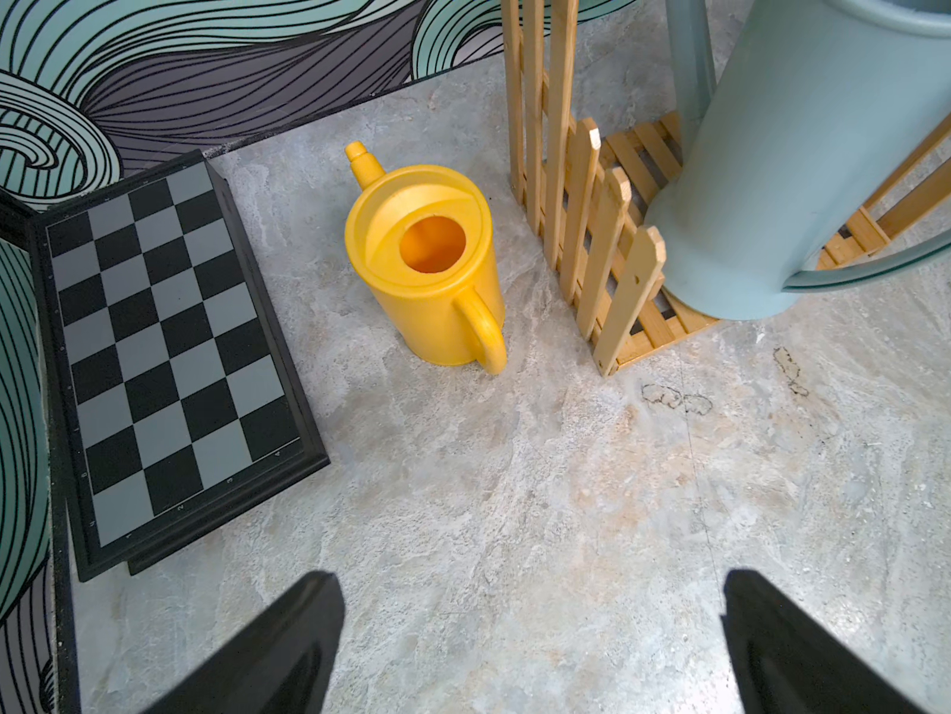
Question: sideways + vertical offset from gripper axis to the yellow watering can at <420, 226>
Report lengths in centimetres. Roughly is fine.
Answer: Left by 7 centimetres; up by 4 centimetres.

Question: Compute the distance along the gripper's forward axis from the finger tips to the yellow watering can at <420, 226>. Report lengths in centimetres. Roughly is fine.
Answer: Approx. 21 centimetres.

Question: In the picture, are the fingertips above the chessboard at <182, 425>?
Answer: No.

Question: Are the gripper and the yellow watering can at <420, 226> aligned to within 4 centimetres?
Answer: No.

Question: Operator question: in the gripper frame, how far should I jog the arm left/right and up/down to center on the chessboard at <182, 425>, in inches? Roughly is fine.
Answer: Left by 10 inches; down by 3 inches.

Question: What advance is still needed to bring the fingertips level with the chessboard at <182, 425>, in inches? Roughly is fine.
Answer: Approx. 7 inches.

